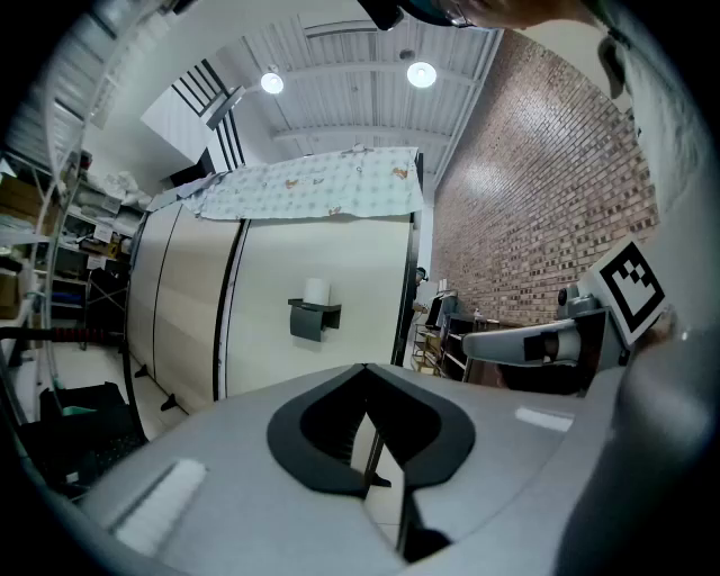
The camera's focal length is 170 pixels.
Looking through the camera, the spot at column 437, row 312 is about 307.8 cm away.
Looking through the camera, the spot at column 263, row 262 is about 78.4 cm away.
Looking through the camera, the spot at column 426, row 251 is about 504.7 cm away.
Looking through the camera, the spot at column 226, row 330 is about 79.6 cm away.
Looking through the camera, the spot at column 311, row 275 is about 70.3 cm away.
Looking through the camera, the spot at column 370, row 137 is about 410.1 cm away.
